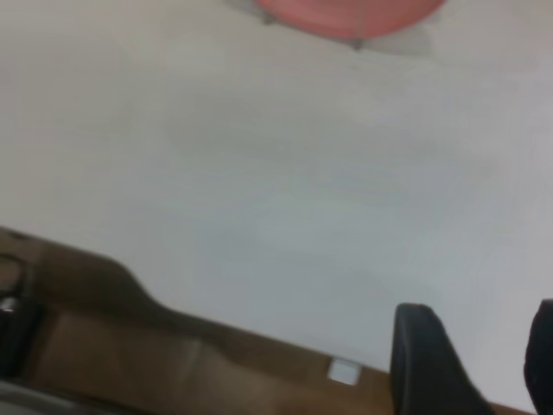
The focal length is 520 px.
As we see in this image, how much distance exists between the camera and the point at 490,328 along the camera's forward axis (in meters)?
0.405

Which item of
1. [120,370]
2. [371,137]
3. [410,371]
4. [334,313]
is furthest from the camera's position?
[120,370]

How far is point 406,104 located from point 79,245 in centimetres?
29.2

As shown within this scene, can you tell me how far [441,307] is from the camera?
40.7 centimetres

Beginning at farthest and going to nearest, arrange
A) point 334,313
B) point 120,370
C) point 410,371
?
point 120,370 > point 334,313 > point 410,371

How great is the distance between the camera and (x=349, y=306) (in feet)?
1.321

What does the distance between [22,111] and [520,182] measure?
41.4 cm

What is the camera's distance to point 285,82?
17.85 inches

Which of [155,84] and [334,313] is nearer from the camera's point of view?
[334,313]

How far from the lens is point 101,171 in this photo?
1.384ft

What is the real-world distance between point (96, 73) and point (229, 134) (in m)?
0.124

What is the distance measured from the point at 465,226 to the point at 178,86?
0.865ft

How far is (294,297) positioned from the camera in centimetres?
40.2

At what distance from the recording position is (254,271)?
406 mm

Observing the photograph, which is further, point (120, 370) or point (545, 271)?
point (120, 370)

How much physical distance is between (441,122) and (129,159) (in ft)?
0.864

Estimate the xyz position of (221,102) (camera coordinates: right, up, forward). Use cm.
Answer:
(-4.3, 9.3, 44.5)

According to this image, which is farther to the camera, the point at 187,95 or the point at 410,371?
the point at 187,95

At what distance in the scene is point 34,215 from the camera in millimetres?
409

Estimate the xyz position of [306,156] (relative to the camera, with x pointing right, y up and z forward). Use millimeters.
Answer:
(28, 46, 435)

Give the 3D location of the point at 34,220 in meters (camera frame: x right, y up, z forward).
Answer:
(-0.183, -0.006, 0.408)

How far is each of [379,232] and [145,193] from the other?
0.189 metres

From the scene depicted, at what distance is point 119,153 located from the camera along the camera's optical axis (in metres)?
0.427
